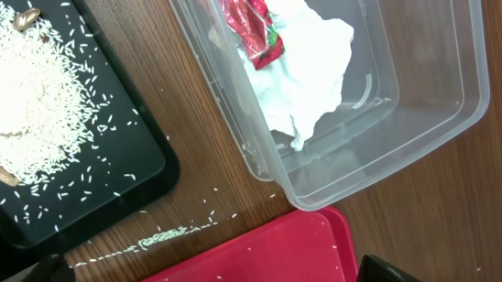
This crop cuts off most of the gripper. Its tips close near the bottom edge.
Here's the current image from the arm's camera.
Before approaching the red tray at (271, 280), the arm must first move 7cm right and 21cm down.
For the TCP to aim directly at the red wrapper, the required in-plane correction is 3cm right and 8cm up.
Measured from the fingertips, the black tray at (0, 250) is 26cm away.
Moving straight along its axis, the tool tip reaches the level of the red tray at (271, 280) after 19cm.
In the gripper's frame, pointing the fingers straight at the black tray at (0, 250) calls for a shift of 19cm left and 11cm down.
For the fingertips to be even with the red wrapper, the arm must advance 20cm.
